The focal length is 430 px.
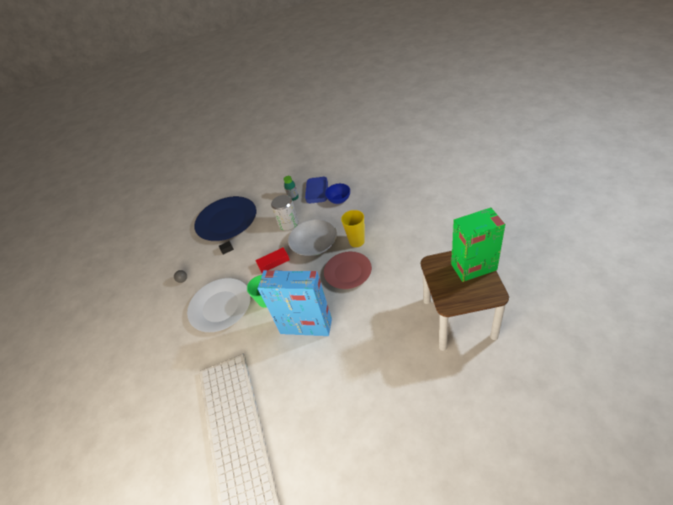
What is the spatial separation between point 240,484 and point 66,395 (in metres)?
0.615

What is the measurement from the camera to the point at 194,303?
1364mm

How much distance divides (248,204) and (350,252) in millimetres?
490

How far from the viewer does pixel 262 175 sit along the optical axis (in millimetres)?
1780

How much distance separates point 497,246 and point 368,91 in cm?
135.8

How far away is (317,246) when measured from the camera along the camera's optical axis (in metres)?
1.456

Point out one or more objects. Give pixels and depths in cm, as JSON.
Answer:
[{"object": "tray", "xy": [316, 189], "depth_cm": 165.6}, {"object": "plate", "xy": [225, 218], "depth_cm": 163.1}, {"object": "can", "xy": [284, 212], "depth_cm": 146.6}]

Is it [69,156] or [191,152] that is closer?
[191,152]

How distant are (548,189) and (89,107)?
8.060 ft

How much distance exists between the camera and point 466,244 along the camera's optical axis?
37.61 inches

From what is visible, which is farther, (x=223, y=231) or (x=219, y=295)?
(x=223, y=231)

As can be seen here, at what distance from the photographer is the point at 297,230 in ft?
4.888

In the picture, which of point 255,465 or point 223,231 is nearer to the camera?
point 255,465

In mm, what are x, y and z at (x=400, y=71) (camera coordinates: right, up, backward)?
(320, 912, -2176)

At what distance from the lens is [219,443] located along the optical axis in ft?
3.451

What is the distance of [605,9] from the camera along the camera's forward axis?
7.396 feet

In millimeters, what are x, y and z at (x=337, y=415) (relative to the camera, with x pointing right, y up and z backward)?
(3, -401, -1067)

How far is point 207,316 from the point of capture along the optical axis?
1332 millimetres
